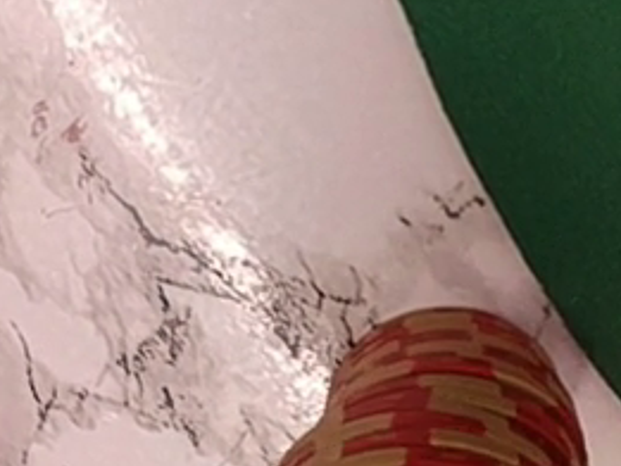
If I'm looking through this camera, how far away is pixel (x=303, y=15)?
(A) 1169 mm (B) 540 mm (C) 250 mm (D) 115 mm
D
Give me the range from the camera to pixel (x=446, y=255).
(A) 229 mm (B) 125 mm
B
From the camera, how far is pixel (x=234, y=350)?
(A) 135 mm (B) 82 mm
A
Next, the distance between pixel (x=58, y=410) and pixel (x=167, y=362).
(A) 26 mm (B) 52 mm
A
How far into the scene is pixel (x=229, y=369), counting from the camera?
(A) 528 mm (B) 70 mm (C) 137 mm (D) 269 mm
C
